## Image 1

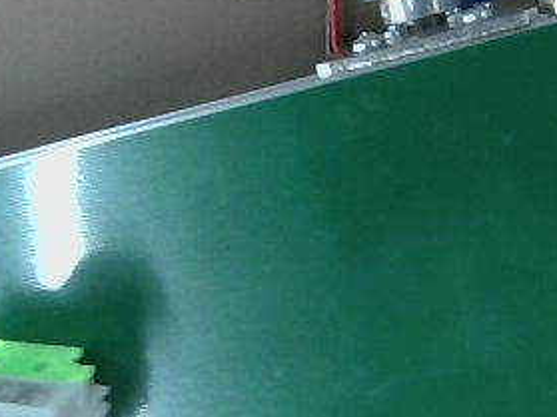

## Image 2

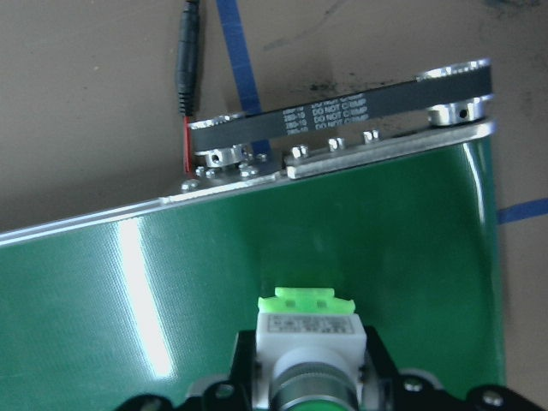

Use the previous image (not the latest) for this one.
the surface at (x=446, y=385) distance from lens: 0.219 meters
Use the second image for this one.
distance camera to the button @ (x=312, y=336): 0.134 meters
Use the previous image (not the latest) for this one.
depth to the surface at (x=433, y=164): 0.208 meters
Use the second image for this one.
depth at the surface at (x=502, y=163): 0.223 meters
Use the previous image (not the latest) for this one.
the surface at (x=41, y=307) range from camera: 0.229 meters
